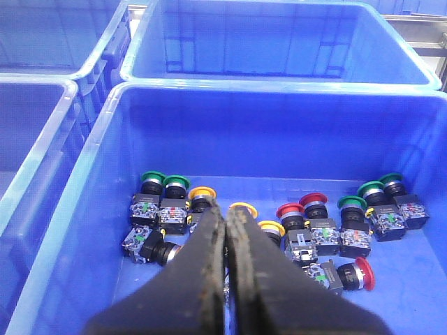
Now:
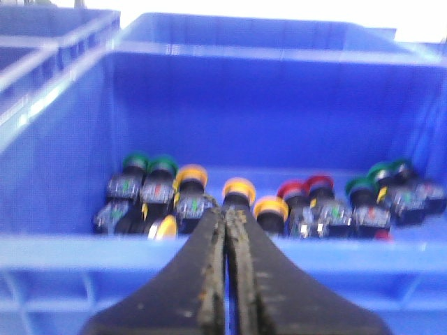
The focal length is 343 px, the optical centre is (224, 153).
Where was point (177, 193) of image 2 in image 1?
[190, 212]
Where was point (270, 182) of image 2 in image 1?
[272, 192]
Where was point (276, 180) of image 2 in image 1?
[278, 189]
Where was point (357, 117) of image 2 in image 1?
[354, 138]
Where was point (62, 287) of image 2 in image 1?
out of view
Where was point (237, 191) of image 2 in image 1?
hidden
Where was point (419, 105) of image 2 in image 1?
[414, 128]
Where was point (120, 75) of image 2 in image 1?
[135, 107]
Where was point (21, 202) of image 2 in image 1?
[71, 277]
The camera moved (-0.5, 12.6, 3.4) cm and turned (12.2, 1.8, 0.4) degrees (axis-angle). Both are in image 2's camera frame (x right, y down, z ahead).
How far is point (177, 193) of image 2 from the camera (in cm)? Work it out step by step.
Same point in image 1: (190, 212)
Lens distortion: small
With the camera's turn undone = (190, 212) rotated by (-12.2, -1.8, -0.4) degrees = (177, 292)
Disparity in y = 292 - 193 = 99 px
Pixels from centre = 292 - 153 = 139 px
Depth = (focal length × move down - pixels from centre × move ahead) / disparity = (343 × 12.6 - 139 × 3.4) / 99 = (4321.8 - 472.6) / 99 = 3849.2 / 99 = 38.9 cm
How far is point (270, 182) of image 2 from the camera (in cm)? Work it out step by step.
Same point in image 1: (272, 192)
Lens distortion: small
With the camera's turn undone = (272, 192) rotated by (-12.2, -1.8, -0.4) degrees = (264, 268)
Disparity in y = 268 - 182 = 86 px
Pixels from centre = 268 - 153 = 115 px
Depth = (focal length × move down - pixels from centre × move ahead) / disparity = (343 × 12.6 - 115 × 3.4) / 86 = (4321.8 - 391) / 86 = 3930.8 / 86 = 45.7 cm
